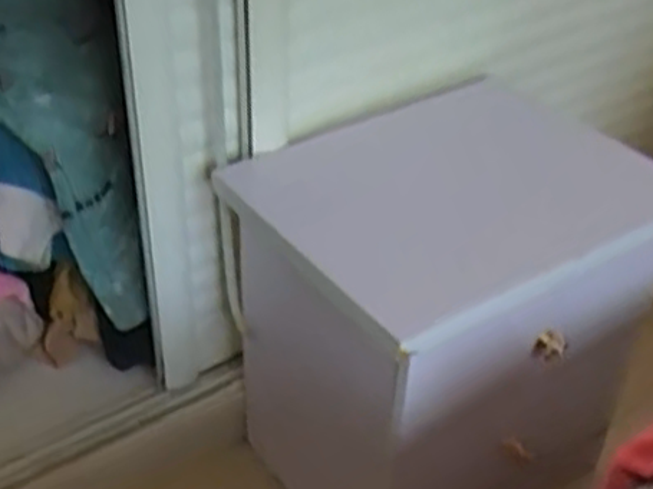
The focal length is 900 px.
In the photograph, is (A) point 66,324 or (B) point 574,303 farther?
(A) point 66,324

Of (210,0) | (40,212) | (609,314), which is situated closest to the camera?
(210,0)

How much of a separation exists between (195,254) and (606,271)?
18.37 inches

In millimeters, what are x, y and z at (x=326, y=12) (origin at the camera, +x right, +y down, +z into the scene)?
(0, -263, 1029)

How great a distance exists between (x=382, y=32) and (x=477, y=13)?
14.6cm

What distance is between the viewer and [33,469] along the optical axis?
42.18 inches

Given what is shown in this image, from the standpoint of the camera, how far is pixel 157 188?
1.068 m

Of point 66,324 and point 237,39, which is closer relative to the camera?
point 237,39

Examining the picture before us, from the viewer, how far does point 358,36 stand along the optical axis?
3.547 ft

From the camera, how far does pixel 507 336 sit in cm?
91.3

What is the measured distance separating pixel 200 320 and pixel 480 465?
0.389 m

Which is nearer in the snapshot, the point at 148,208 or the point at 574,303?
the point at 574,303

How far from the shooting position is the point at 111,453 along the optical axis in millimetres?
1111

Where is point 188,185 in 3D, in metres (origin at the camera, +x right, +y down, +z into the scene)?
(-0.157, -0.067, 1.024)

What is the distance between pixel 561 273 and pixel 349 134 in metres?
0.273

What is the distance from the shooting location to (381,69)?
1131 millimetres

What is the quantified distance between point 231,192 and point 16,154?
0.981 ft

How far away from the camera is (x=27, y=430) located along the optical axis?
43.06 inches

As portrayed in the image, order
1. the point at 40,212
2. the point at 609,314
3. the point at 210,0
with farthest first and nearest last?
1. the point at 40,212
2. the point at 609,314
3. the point at 210,0

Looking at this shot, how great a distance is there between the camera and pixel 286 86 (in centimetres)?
105.0

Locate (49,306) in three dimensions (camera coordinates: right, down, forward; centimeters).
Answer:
(-36.0, 8.0, 116.0)

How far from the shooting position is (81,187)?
1.119 m

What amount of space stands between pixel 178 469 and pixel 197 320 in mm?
189
